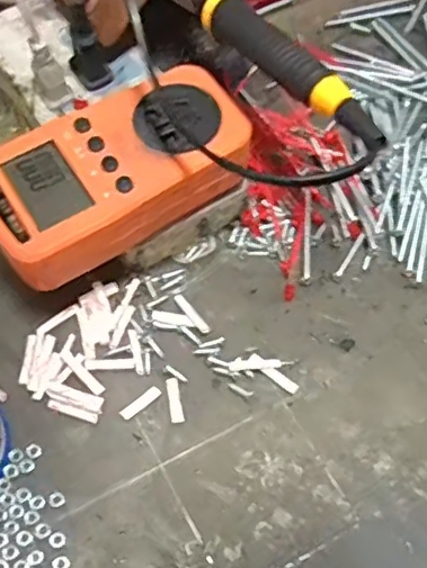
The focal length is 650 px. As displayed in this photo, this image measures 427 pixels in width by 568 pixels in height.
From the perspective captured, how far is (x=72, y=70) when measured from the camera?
37.6 cm

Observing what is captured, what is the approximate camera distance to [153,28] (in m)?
0.428

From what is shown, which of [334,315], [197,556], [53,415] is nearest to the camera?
[197,556]

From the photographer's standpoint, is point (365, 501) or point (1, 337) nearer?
point (365, 501)

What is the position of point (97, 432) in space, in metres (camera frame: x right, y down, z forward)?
(-0.056, 0.072, 0.305)

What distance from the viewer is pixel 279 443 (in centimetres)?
30.6

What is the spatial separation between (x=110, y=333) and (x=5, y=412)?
6.5 centimetres

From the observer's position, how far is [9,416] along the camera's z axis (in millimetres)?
307

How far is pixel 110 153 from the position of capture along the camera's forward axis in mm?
301

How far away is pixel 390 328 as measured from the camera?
336 millimetres

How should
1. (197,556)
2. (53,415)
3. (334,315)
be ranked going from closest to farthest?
(197,556)
(53,415)
(334,315)

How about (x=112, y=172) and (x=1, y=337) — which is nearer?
(x=112, y=172)

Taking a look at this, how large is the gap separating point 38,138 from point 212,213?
9.4 centimetres

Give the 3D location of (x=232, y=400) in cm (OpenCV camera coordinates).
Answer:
(0.9, 5.8, 31.6)

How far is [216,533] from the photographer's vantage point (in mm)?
285

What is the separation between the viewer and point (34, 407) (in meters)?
0.310

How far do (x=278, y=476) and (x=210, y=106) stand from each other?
179 mm

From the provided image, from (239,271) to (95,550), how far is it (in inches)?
6.23

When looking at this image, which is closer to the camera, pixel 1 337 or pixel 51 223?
pixel 51 223

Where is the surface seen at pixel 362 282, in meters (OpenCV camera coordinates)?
(0.079, 0.000, 0.349)

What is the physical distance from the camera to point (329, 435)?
30.8cm

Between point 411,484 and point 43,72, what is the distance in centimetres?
27.8

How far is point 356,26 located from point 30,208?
263 millimetres
